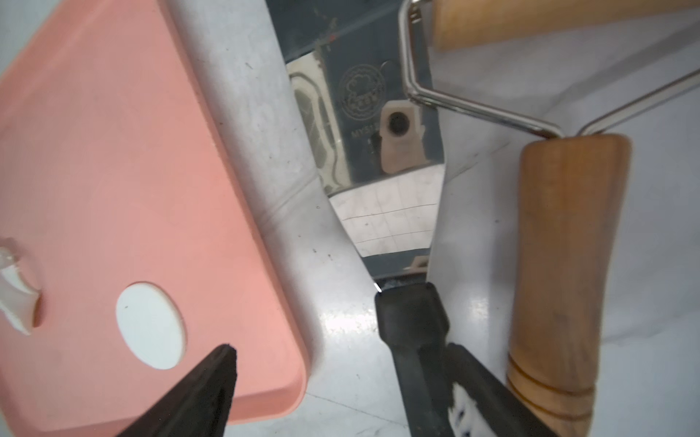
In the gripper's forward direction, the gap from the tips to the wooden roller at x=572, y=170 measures 2 centimetres.
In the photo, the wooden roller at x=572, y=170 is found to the right of the gripper.
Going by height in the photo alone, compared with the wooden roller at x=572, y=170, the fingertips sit lower.
